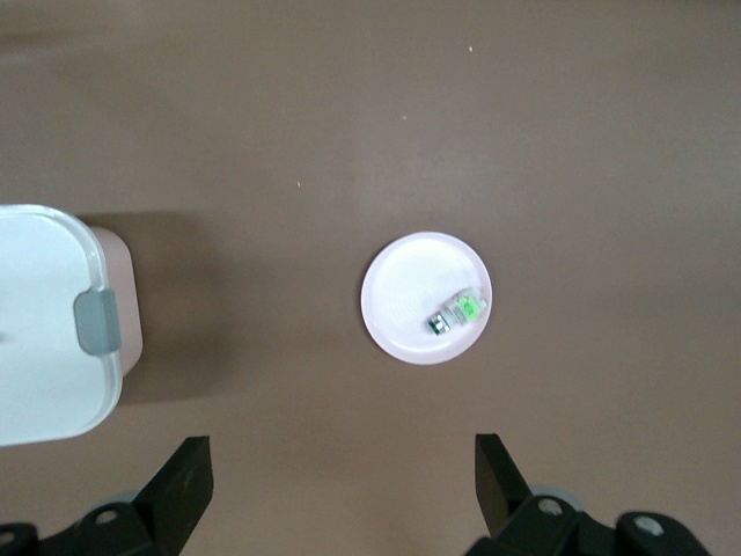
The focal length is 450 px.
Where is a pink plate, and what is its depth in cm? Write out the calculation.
Location: (405, 291)
Endpoints: (360, 298), (492, 298)
Size in the image = 492 - 360 = 132 px
Actual size: about 18.6 cm
Depth = focal length * actual size / size in the image = 450 * 18.6 / 132 = 63.4 cm
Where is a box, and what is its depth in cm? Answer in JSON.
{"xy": [46, 349], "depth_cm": 44.4}
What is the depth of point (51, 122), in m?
0.557
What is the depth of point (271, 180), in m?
0.594
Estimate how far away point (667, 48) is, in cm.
62.6
